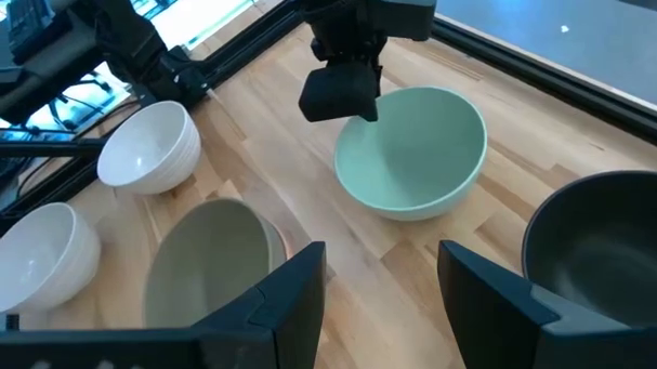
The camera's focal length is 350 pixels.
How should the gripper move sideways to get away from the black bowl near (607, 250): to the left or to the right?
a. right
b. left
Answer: b.
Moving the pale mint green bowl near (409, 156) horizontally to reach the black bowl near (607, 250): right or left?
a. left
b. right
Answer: b.
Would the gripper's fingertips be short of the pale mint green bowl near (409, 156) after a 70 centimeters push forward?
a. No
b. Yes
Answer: a.
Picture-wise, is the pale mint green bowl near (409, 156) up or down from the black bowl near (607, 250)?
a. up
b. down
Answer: a.
